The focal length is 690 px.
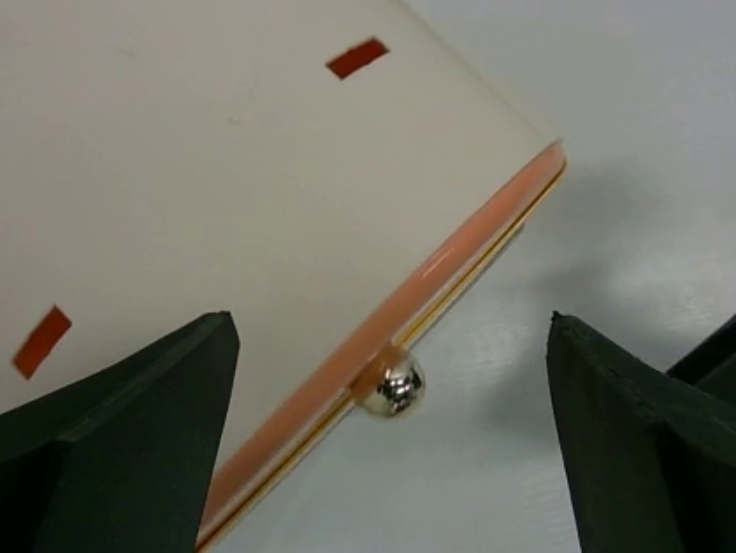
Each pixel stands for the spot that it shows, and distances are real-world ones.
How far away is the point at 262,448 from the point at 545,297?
28.7 cm

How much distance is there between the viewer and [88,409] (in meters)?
0.095

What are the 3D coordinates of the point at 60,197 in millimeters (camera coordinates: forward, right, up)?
(189, -82, 21)

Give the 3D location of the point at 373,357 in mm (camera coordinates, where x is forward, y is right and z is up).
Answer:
(186, 2, -22)

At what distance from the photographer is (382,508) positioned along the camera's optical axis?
0.407m

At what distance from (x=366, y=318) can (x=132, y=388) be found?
81mm

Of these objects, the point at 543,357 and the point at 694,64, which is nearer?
the point at 543,357

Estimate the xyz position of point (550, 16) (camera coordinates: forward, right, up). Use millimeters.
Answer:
(454, 125, 177)

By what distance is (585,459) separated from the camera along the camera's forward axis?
4.53 inches

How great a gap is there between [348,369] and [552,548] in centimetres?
28.6

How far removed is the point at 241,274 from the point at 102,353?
1.59 inches

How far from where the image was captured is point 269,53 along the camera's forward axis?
0.186 meters

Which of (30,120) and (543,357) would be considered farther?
(543,357)

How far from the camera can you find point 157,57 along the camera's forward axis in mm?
185

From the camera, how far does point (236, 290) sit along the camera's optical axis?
0.185m

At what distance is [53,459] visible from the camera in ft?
0.264

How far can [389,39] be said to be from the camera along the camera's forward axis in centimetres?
20.3

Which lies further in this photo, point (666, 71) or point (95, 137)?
point (666, 71)

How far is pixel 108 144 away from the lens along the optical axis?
18.6 cm

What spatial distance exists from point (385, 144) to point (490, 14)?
31.3cm

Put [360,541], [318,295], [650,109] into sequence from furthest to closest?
[650,109] → [360,541] → [318,295]

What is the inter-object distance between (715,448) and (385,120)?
0.135m

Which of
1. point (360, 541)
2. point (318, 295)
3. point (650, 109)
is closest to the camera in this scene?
point (318, 295)
